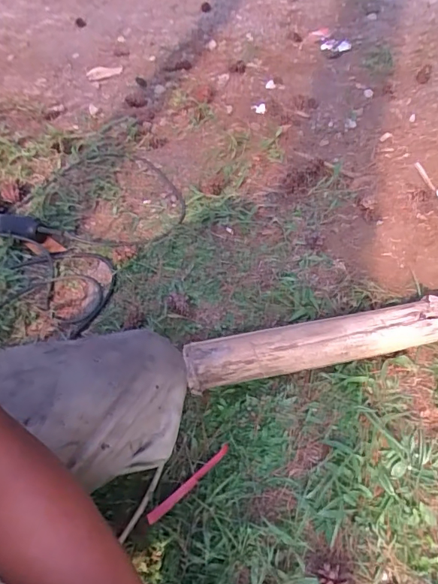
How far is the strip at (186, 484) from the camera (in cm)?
68.9
